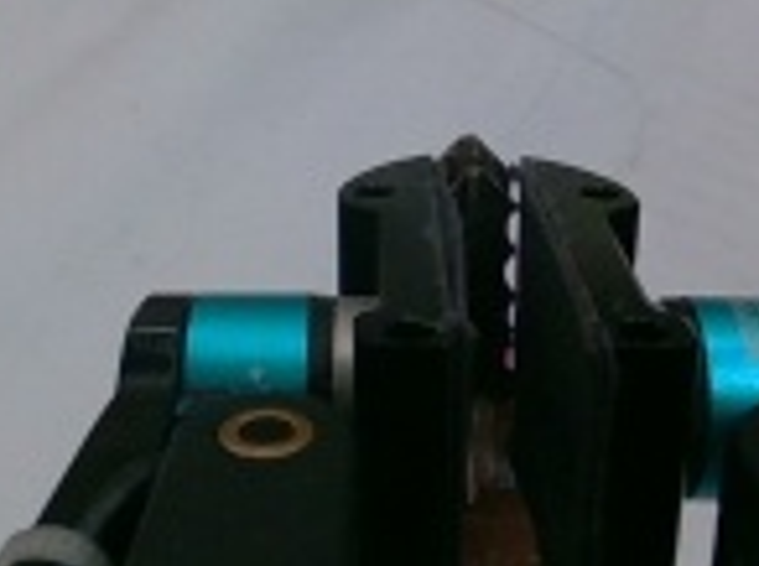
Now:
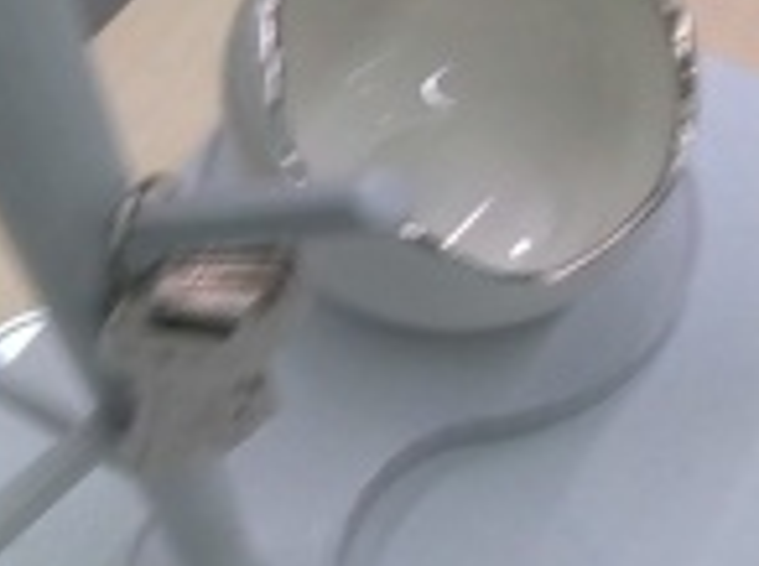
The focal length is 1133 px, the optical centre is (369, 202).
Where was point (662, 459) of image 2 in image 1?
out of view
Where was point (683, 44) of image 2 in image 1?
out of view
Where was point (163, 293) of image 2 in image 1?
out of view
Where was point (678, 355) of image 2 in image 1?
out of view
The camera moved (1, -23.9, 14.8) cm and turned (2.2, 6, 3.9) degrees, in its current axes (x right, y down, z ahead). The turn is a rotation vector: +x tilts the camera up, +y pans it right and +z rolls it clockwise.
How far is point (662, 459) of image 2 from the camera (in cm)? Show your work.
Match in image 1: out of view, so can't triangulate
Depth ≈ 33.7 cm
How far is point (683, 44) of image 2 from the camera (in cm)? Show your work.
Match in image 1: out of view, so can't triangulate
Depth ≈ 32.3 cm
